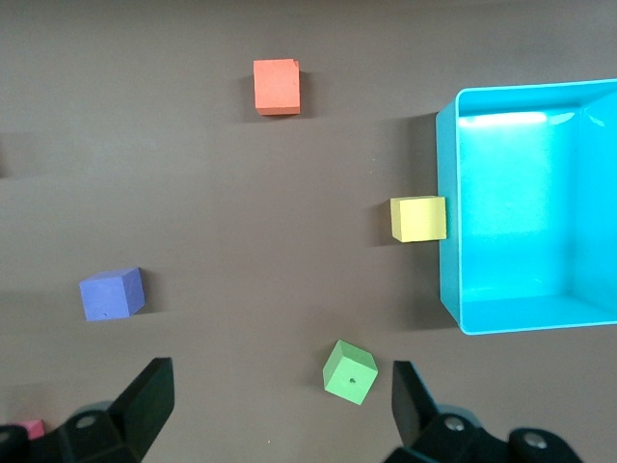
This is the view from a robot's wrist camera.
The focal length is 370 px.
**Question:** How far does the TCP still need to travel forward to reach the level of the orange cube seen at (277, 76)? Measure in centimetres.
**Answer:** 35.7 cm

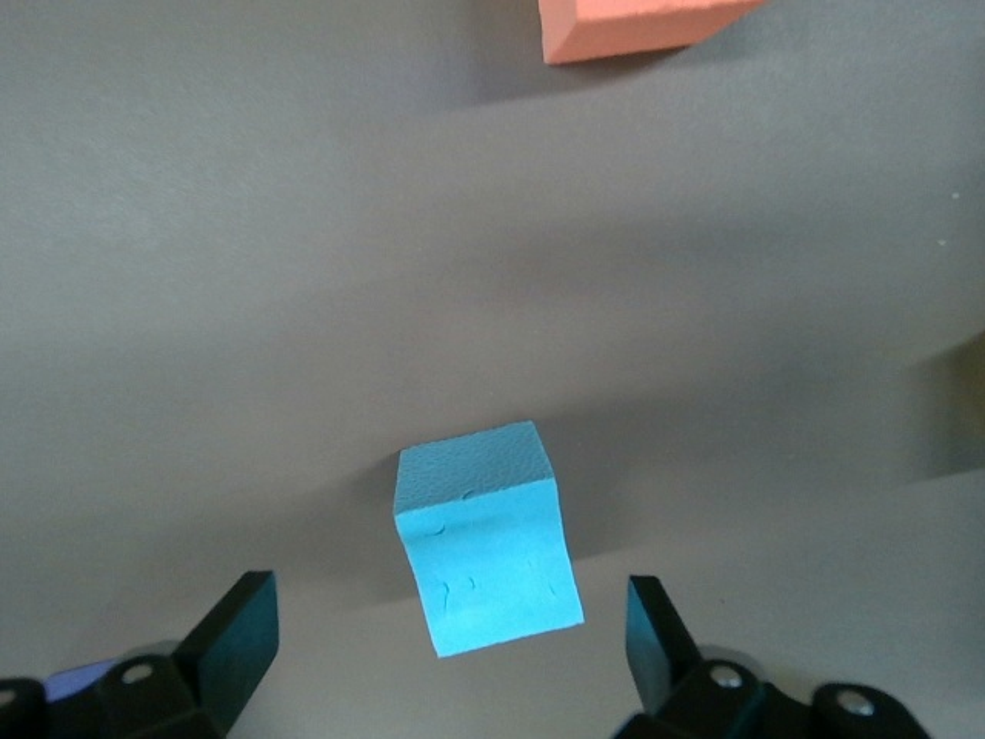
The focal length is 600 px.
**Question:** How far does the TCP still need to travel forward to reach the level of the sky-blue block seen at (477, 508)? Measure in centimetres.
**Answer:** 4.6 cm

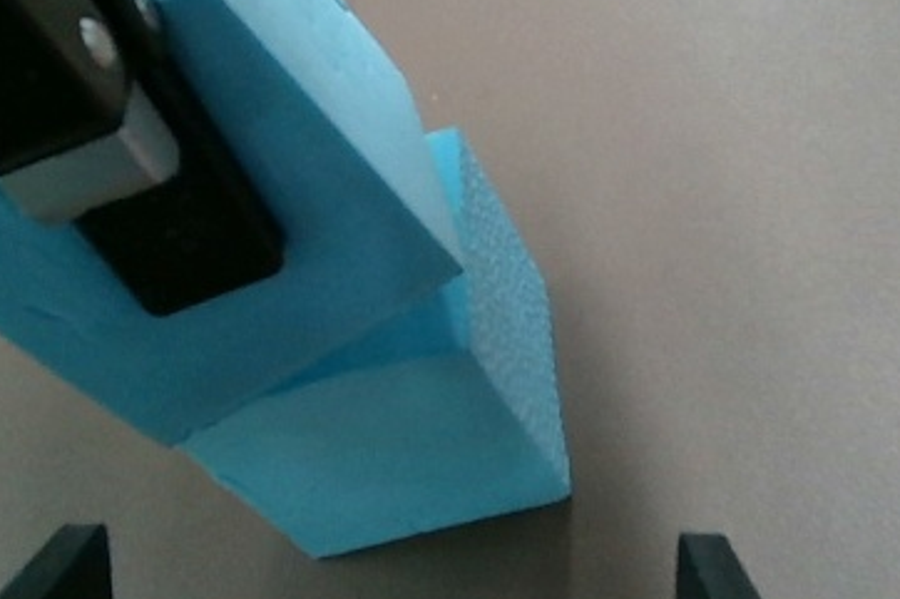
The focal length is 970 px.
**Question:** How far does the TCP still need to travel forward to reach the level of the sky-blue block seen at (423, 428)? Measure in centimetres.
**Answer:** 2.1 cm

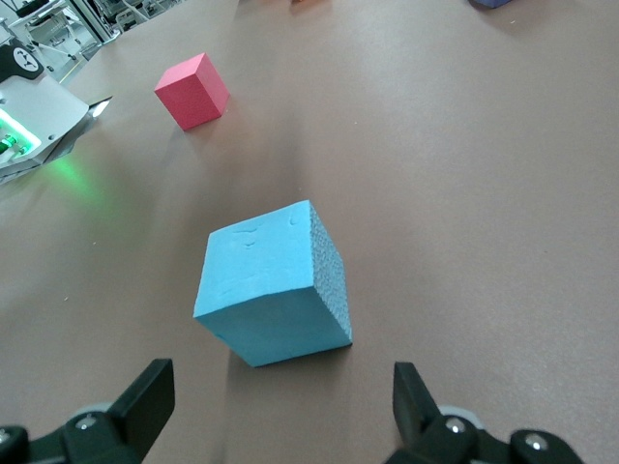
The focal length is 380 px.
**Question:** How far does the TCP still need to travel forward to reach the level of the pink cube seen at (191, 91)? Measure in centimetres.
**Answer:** 30.8 cm

